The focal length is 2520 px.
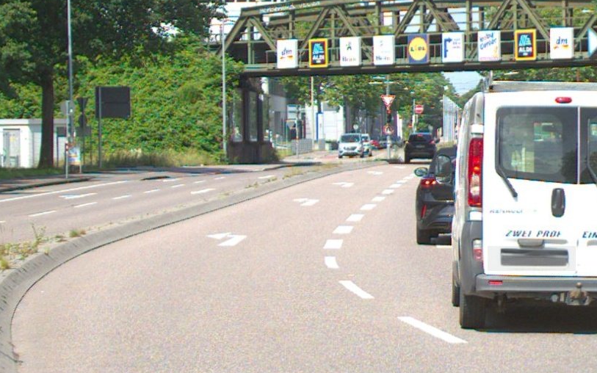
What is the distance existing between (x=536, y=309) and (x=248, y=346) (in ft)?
8.25

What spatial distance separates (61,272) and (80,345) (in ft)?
31.3

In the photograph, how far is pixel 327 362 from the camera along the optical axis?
695 inches

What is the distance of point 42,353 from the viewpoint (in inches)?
722

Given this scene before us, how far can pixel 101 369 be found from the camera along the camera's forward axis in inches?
669

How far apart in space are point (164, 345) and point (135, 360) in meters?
1.56

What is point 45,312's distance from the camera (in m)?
22.9

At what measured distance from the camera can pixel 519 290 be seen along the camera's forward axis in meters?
19.5

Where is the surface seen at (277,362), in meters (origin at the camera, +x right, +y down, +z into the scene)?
(-0.15, 1.22, 17.65)

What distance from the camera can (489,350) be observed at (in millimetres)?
18619

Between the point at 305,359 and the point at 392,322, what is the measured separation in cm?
407

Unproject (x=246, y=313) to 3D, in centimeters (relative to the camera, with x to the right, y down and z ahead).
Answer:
(-48, 115, 2296)

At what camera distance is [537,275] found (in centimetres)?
1943

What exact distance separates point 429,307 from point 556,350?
17.4ft

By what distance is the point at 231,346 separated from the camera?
19.2 m

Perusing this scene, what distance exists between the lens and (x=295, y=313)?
75.4ft

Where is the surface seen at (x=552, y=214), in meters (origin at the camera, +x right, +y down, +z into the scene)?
(1.98, 0.22, 19.48)
